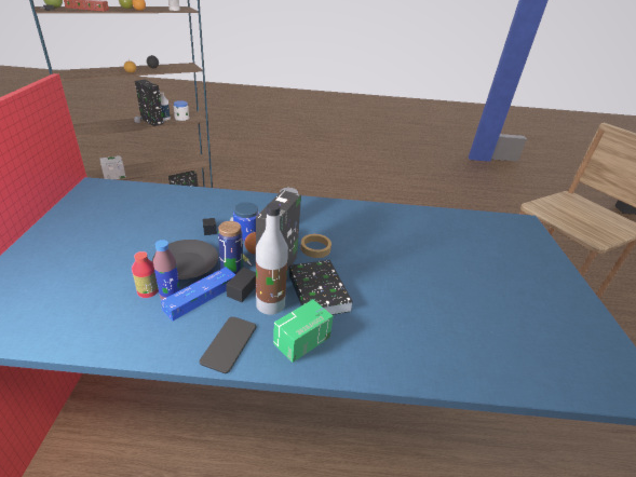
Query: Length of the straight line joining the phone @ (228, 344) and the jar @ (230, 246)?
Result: approx. 270 millimetres
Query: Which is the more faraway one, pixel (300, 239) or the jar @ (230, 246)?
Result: pixel (300, 239)
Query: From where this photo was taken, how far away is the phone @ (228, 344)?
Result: approx. 946 millimetres
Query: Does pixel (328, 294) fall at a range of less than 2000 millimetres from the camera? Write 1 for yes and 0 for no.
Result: 1
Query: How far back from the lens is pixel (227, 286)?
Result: approx. 1062 millimetres
